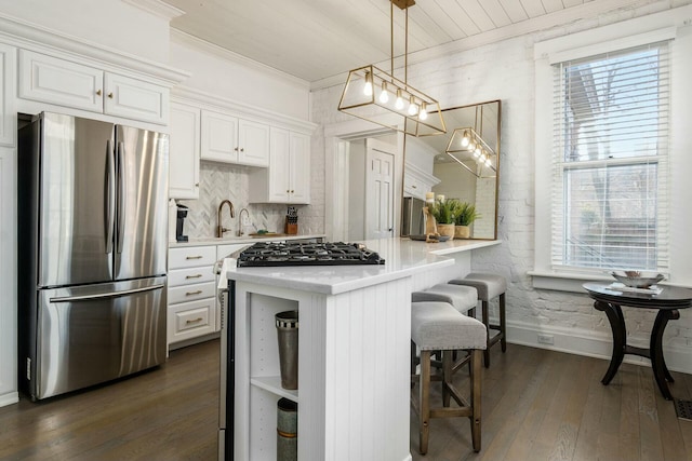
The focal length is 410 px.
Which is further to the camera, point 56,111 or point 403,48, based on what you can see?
point 403,48

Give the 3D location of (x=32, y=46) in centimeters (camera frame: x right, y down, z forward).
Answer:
(-195, -115, 255)

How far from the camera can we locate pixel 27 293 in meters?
2.56

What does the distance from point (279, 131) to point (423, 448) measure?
3682 millimetres

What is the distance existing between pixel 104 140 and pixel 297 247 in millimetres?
1613

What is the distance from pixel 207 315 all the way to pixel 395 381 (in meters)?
2.44

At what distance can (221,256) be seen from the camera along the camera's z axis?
376 centimetres

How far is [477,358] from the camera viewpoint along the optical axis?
1977mm

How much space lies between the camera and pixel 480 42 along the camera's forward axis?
3814 millimetres

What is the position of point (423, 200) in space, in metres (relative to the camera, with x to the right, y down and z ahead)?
(0.80, -0.32, 4.25)

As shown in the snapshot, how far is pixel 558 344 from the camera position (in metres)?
3.49

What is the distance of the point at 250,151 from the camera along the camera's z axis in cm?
434

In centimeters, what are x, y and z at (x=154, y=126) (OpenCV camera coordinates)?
(-148, -80, 316)

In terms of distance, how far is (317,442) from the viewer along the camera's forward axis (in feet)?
4.57

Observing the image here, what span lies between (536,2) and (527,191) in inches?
60.1

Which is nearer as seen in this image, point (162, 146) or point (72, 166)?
point (72, 166)

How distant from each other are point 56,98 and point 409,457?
2975 millimetres

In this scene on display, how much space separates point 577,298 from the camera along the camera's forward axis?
3.43 meters

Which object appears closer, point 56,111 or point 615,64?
point 56,111

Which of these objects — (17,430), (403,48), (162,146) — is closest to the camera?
(17,430)

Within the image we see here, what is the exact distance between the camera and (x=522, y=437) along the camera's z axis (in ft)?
6.86

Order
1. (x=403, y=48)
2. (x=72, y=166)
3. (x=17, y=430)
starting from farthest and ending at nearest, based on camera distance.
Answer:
(x=403, y=48) > (x=72, y=166) > (x=17, y=430)

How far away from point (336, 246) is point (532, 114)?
2450 millimetres
